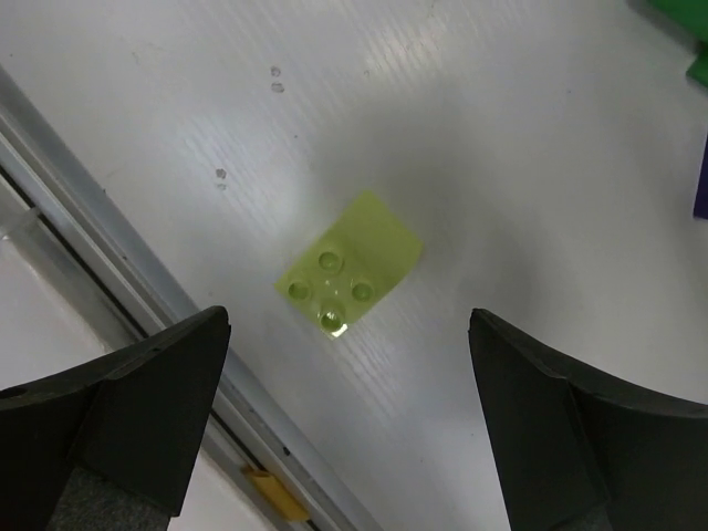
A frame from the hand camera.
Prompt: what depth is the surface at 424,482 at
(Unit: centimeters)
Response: Estimated at 20.7 cm.

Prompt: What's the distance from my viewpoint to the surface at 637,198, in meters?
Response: Maybe 0.156 m.

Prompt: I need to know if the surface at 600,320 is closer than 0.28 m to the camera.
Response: Yep

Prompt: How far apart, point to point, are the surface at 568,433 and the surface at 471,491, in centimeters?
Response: Estimated: 15.5 cm.

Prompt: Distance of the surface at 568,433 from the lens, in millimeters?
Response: Maybe 75 mm.

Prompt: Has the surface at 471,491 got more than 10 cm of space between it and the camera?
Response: Yep

